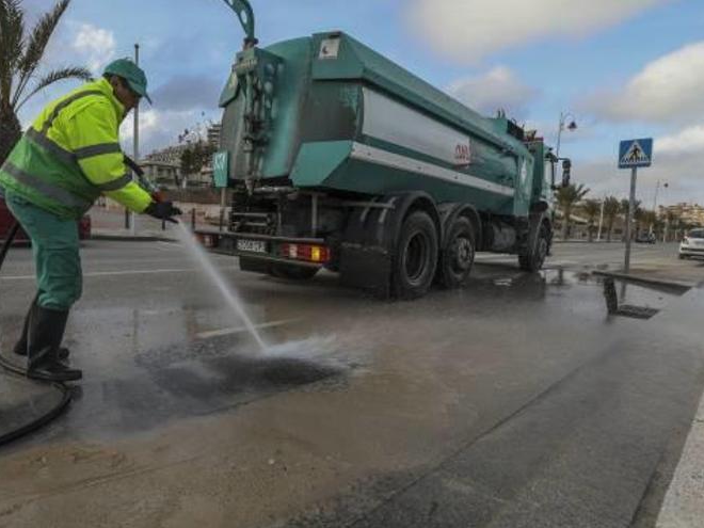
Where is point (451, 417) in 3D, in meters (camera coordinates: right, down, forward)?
(0.59, 0.91, 3.61)

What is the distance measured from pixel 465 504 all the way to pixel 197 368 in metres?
2.34

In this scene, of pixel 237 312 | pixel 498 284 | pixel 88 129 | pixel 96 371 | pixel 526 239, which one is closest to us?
pixel 88 129

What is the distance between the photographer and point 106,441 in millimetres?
2957

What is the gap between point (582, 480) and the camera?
9.44ft

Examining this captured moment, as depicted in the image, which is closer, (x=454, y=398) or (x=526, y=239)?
(x=454, y=398)

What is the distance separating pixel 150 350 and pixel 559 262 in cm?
1548

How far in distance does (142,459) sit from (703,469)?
273cm

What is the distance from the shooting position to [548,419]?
145 inches

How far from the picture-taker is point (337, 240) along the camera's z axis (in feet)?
24.3

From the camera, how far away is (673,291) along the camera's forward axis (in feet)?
37.6

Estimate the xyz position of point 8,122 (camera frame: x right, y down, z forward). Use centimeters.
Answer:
(-903, -373, 1564)

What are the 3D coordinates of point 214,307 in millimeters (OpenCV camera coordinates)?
(-1519, 484, 6681)

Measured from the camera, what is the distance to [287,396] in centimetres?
381

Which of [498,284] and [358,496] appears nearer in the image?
[358,496]

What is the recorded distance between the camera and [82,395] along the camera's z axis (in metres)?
3.57

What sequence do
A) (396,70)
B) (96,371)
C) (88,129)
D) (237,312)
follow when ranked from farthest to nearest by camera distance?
1. (396,70)
2. (237,312)
3. (96,371)
4. (88,129)

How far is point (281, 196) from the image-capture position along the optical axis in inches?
296

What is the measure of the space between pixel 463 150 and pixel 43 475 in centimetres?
809

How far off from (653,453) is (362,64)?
202 inches

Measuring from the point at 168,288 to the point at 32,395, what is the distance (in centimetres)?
435

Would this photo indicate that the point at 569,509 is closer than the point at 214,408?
Yes

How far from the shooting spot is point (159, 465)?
274cm
